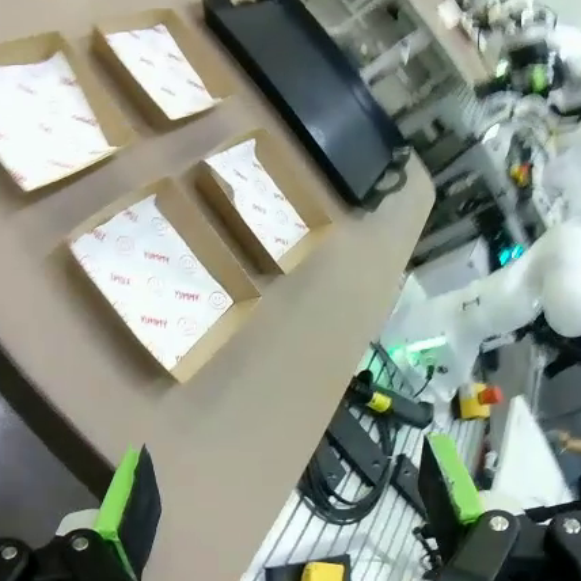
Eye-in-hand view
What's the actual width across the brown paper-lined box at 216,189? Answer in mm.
151
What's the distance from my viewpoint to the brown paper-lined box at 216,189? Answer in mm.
477
